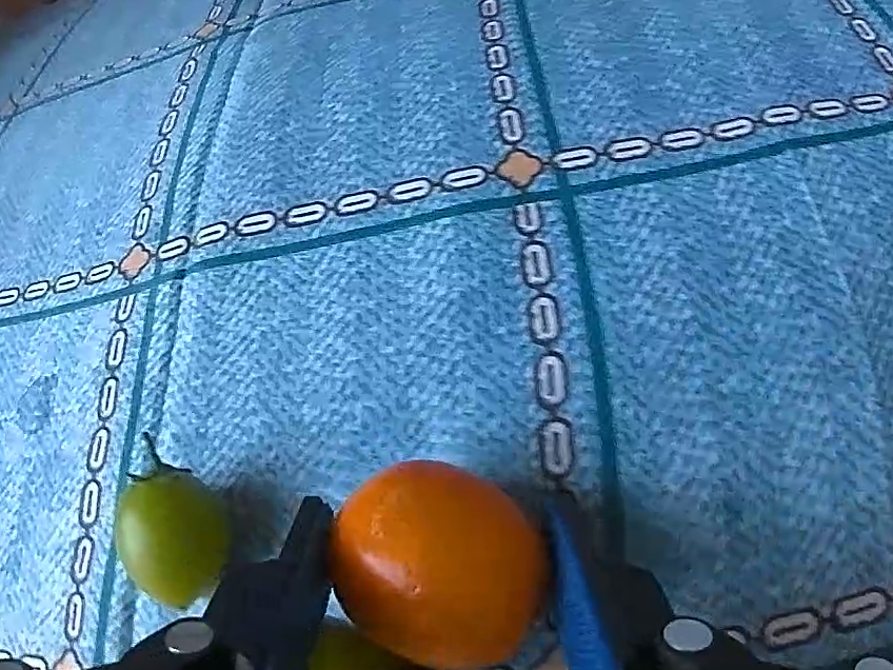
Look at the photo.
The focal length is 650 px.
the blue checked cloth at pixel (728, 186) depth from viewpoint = 156 millimetres
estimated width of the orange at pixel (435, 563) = 38 millimetres
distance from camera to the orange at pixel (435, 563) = 102 millimetres
